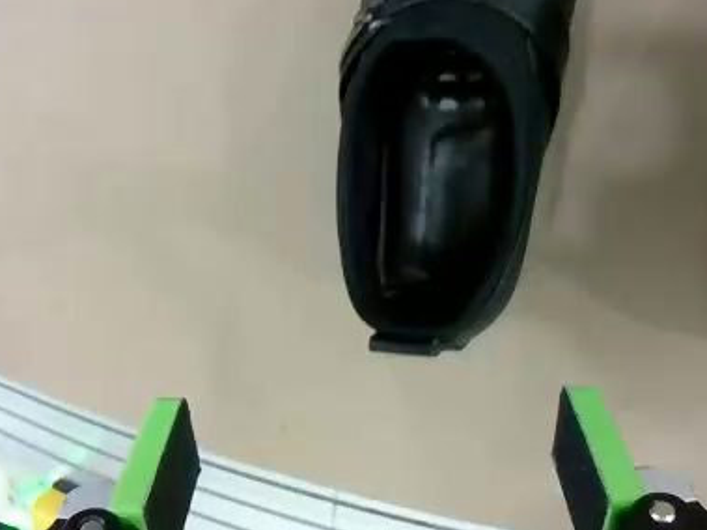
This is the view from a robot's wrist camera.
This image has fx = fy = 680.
Question: What's the z-distance of the spot at pixel (x=27, y=43) from the camera?
A: 17.1 cm
B: 8.1 cm
C: 36.0 cm
D: 76.1 cm
Answer: C

Question: Which is farther away in this picture, the spot at pixel (x=353, y=215) or the spot at pixel (x=101, y=402)?
A: the spot at pixel (x=353, y=215)
B: the spot at pixel (x=101, y=402)
Answer: B

Question: What depth does the camera see the spot at pixel (x=536, y=351) at?
A: 31.2 cm
B: 66.4 cm
Answer: A

Question: Camera-to-spot at pixel (x=297, y=243) range?
A: 33.6 cm
B: 15.8 cm
Answer: A

Question: Depth reading at the spot at pixel (x=133, y=310)?
A: 37.7 cm
B: 125.5 cm
C: 84.1 cm
D: 56.3 cm
Answer: A

Question: Compute the depth of the spot at pixel (x=36, y=86) in camera coordinates.
A: 62.3 cm
B: 106.3 cm
C: 21.4 cm
D: 36.5 cm
Answer: D

Question: how far is it the spot at pixel (x=353, y=215) to the spot at pixel (x=297, y=243)
A: 3.2 cm
B: 10.4 cm
C: 7.0 cm
D: 4.8 cm
Answer: B

